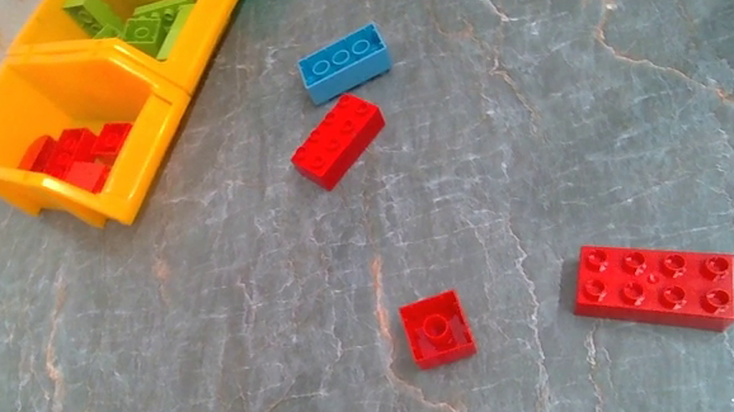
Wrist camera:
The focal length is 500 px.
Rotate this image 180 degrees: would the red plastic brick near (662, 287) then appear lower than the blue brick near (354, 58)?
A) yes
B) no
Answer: B)
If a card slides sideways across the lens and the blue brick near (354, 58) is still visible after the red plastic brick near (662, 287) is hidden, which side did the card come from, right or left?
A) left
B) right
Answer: B)
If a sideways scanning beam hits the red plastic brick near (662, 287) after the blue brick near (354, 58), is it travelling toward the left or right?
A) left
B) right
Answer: B)
